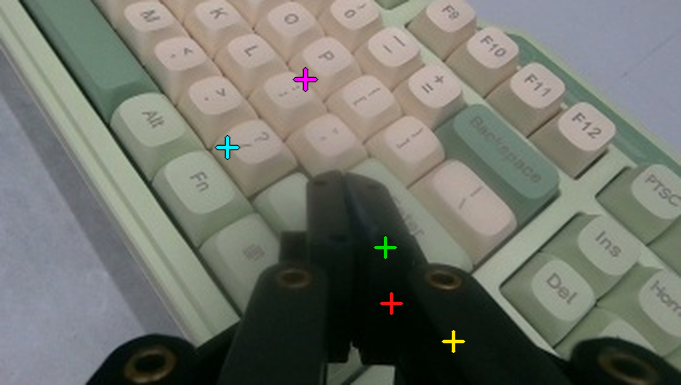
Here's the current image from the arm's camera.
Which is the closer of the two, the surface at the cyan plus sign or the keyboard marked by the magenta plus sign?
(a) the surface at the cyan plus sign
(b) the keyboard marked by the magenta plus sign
(a)

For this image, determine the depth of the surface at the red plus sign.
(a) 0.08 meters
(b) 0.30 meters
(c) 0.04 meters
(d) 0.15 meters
(a)

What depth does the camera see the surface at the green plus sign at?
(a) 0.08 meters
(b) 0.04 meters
(a)

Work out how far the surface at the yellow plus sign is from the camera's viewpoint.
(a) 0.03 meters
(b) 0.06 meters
(b)

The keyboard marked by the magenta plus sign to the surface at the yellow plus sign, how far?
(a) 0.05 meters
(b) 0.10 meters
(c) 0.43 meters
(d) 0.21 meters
(b)

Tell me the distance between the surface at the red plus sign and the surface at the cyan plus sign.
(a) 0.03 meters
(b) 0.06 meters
(b)

